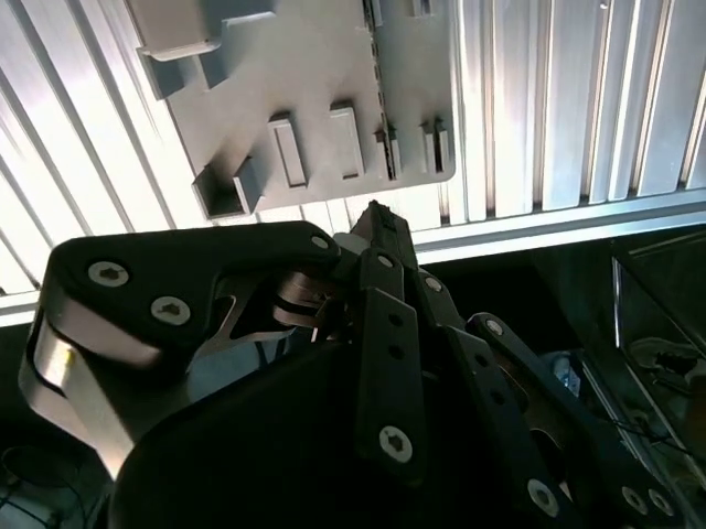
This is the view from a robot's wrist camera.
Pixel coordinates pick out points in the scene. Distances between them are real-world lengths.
The estimated distance from pixel (192, 294) to pixel (325, 298) is 4.1cm.
Seen from the camera, pixel (624, 306) lies at a depth of 128.3cm.
Comparing pixel (143, 398) with pixel (523, 244), the nearer to the camera is pixel (143, 398).
The z-distance from the camera to pixel (230, 72) is 31.4cm.
